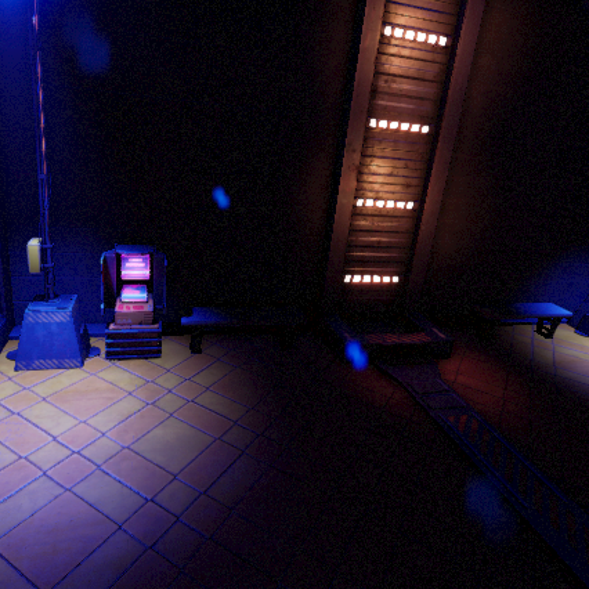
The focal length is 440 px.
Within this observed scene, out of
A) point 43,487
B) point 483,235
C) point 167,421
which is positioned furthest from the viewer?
point 483,235

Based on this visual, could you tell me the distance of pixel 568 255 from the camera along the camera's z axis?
12.1 m

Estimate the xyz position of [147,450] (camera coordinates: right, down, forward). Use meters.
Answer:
(-2.01, 2.09, 6.11)

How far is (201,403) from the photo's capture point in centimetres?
720

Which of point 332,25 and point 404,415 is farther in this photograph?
point 332,25

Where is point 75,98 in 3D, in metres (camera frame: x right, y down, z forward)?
(-3.82, -3.42, 7.35)

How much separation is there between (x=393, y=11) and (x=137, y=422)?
856 cm

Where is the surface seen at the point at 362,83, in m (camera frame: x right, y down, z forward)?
(1.31, -4.09, 8.31)

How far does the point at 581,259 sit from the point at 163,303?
11.1 m

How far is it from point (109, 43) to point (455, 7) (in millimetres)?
6622

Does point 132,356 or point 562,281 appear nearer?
point 132,356

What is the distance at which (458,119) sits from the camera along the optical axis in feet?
30.2

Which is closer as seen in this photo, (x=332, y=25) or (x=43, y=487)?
(x=43, y=487)

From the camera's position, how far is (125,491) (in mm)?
5438

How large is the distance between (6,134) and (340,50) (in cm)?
628

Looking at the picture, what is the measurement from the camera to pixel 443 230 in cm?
1063

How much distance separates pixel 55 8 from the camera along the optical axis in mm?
6775

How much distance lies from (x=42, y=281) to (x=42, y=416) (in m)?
3.07

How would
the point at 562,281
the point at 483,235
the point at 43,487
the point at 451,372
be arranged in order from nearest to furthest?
the point at 43,487
the point at 451,372
the point at 483,235
the point at 562,281

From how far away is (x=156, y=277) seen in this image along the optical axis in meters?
8.00

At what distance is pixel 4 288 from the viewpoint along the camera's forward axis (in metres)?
7.86

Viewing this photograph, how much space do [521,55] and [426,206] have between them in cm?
386

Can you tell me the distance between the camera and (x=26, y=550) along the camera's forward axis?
4608mm
